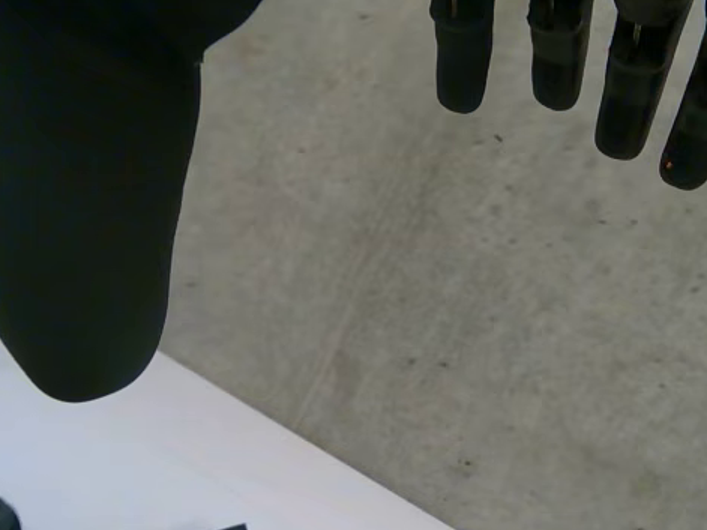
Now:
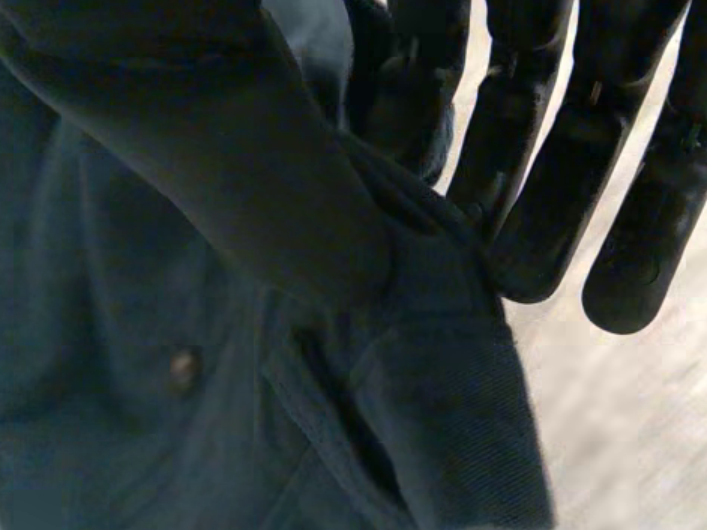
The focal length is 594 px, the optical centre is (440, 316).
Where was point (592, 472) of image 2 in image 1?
[571, 162]
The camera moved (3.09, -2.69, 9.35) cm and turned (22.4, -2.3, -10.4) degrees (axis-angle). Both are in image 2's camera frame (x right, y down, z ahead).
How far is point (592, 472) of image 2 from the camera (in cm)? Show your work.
In image 1: (571, 162)
Lens distortion: small
With the camera's turn undone = (571, 162) rotated by (-22.4, 2.3, 10.4) degrees = (599, 425)
Disparity in y = 425 - 472 = -47 px
Pixels from centre = 425 - 316 = 109 px
Depth = (focal length × move down - pixels from centre × move ahead) / disparity = (594 × (-2.69) - 109 × 9.35) / (-47) = (-1597.86 - 1019.15) / (-47) = -2617.01 / (-47) = 55.7 cm
